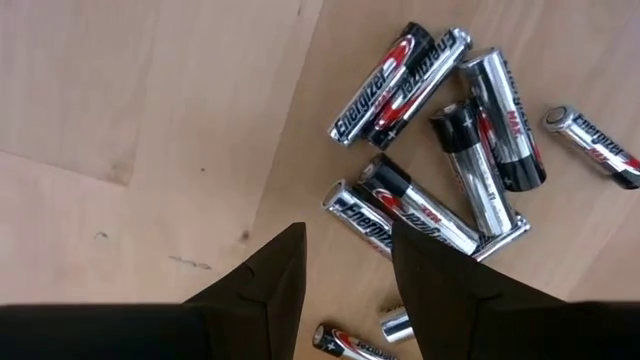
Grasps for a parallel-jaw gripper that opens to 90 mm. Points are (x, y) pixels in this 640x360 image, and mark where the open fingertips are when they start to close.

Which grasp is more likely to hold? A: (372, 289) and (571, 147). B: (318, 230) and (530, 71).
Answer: B

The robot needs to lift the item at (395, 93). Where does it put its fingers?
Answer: [[362, 257], [507, 35]]

